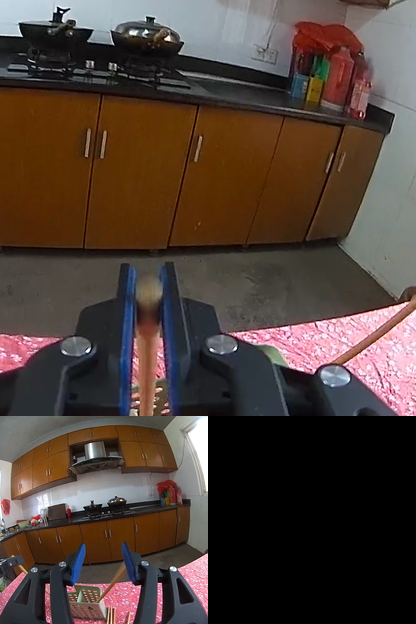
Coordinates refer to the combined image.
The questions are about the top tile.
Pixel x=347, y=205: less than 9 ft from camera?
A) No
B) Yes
B) Yes
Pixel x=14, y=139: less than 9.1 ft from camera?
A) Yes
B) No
A) Yes
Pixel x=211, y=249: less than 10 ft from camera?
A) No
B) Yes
B) Yes
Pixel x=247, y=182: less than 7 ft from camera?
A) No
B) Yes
B) Yes
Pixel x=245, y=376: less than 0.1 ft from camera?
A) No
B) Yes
A) No
